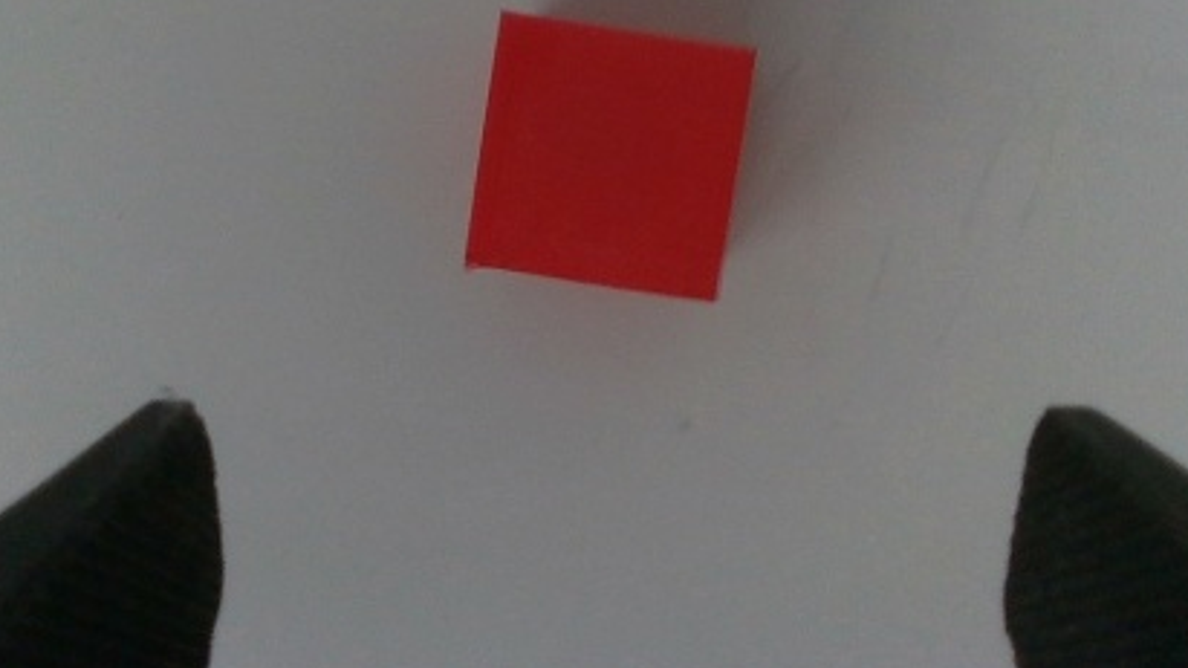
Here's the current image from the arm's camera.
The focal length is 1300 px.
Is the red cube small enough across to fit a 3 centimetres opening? No
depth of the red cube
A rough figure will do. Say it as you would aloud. Twenty-five centimetres
